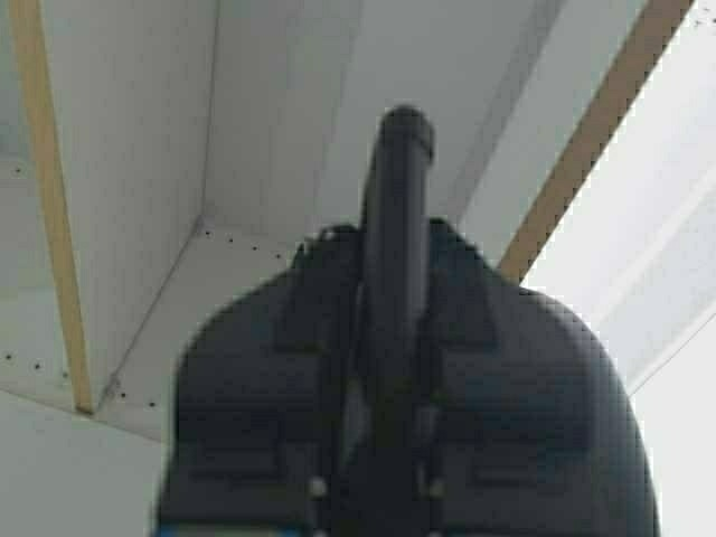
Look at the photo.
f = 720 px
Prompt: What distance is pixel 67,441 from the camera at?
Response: 716 mm

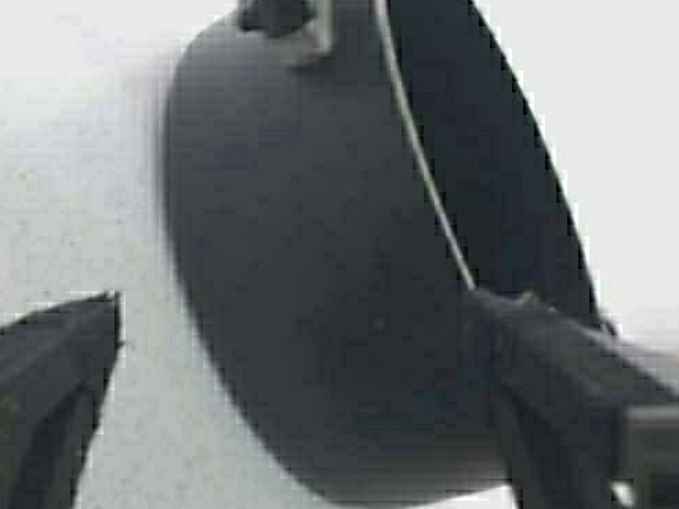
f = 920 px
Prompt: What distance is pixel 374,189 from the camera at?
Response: 306 mm

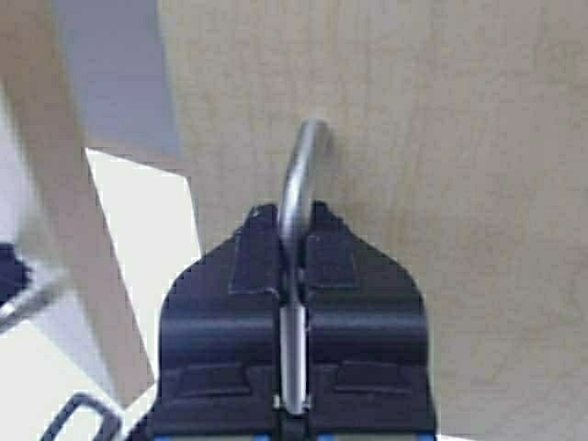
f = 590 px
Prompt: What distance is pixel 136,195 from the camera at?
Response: 729 mm

